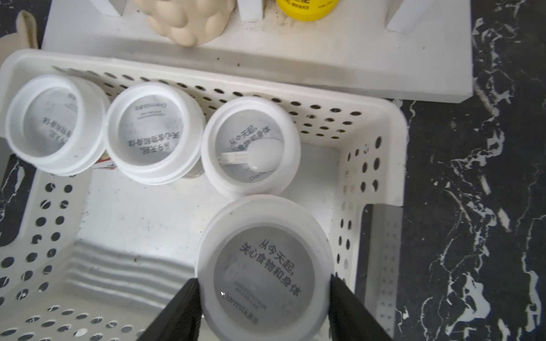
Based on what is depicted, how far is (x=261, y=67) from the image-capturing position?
0.215m

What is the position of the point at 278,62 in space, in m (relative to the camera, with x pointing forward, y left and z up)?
(0.216, -0.006, 0.107)

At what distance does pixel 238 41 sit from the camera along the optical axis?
0.717 ft

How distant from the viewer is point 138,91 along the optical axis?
0.472 ft

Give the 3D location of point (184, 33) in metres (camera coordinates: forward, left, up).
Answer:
(0.196, 0.088, 0.126)

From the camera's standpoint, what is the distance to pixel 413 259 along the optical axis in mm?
205

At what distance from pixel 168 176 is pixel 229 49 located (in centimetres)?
15.1

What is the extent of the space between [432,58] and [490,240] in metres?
0.182

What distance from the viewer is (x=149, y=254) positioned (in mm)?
201

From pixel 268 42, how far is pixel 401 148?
168mm

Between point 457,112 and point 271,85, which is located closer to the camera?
point 271,85

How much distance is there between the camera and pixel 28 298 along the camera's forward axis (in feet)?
0.563

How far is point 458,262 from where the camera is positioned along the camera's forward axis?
0.205m

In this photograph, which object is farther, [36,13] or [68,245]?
[36,13]

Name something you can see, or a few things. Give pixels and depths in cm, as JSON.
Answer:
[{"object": "bumpy pot", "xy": [186, 15], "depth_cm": 18.0}]

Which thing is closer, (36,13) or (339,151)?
(339,151)

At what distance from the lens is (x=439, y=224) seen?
0.687 ft

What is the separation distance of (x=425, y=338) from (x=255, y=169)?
8.91 inches
